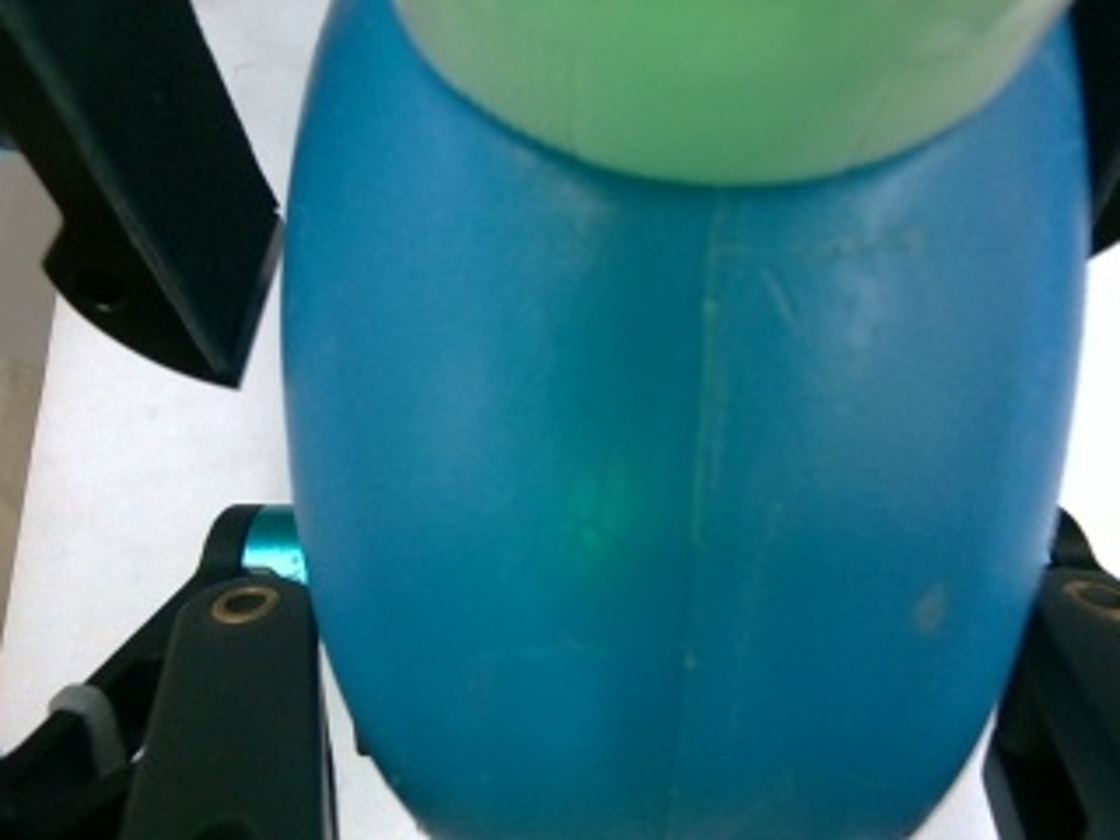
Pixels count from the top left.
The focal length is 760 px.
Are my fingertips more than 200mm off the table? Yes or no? no
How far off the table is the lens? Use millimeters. 236
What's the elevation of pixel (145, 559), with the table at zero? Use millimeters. 0
